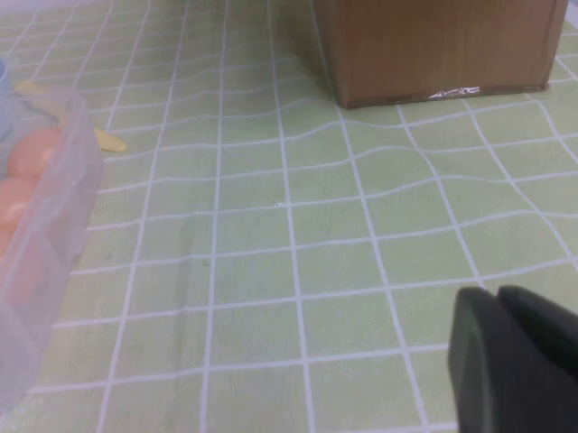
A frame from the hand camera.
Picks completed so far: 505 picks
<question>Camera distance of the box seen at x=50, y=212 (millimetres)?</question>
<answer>291 mm</answer>
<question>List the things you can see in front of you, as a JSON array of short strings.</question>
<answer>["brown box", "translucent container", "round orange-pink objects", "yellow object", "green tablecloth with white grid lines", "dark gripper part"]</answer>
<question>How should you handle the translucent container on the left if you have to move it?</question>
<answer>Keep it level and move it slowly</answer>
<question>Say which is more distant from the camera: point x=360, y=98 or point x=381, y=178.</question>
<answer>point x=360, y=98</answer>
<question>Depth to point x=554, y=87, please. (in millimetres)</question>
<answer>421 mm</answer>
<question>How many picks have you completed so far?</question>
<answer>I have completed 505 picks so far.</answer>
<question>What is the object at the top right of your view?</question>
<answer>A brown box</answer>
